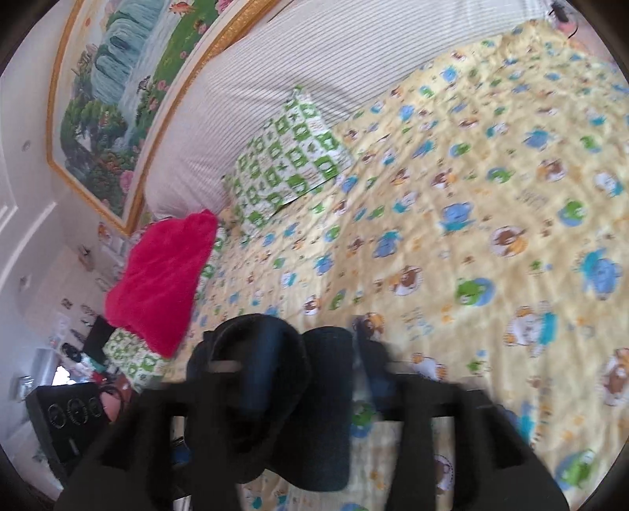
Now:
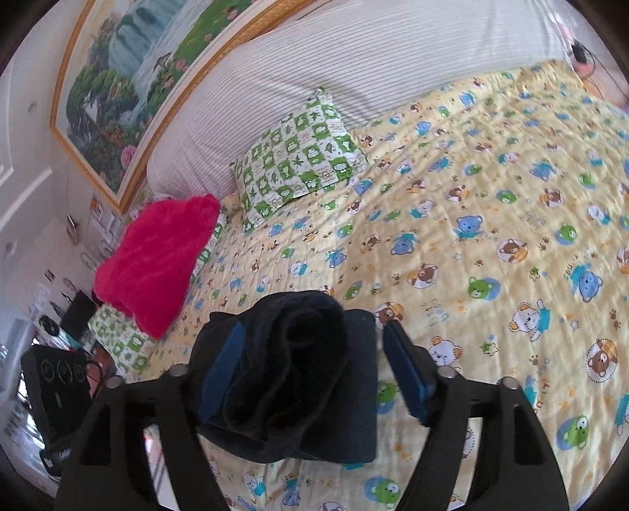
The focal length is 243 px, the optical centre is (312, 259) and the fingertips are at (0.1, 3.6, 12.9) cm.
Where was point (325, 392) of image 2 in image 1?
[285, 411]
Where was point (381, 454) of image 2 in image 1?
[357, 481]
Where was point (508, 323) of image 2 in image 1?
[502, 335]
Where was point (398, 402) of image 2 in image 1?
[375, 426]
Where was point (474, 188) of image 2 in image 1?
[462, 170]
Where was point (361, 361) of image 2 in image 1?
[332, 380]
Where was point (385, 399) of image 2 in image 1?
[363, 423]
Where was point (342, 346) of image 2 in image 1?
[300, 363]
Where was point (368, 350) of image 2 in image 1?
[340, 368]
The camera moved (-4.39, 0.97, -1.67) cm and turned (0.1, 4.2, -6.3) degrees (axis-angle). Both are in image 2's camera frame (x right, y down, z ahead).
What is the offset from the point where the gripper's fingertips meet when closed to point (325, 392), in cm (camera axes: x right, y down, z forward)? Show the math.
In image 1: (285, 411)
Lens distortion: too large to triangulate
Depth by eye ≈ 13.4 cm
Right of the camera ≈ 0.8 cm
Down from the camera ≈ 8.2 cm
From the fingertips = (right, down, depth) - fingertips = (0.8, 8.2, 13.4) - (0.1, 3.6, 12.9) = (0.7, 4.6, 0.5) cm
If I closed now, would that point be between the fingertips? no
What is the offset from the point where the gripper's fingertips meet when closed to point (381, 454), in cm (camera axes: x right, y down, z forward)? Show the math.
In image 1: (357, 481)
Lens distortion: too large to triangulate
Depth by eye ≈ 12.5 cm
Right of the camera ≈ 4.9 cm
Down from the camera ≈ 13.8 cm
From the fingertips = (right, down, depth) - fingertips = (4.9, 13.8, 12.5) - (0.1, 3.6, 12.9) = (4.8, 10.2, -0.4) cm
If I closed now, would that point be between the fingertips? no
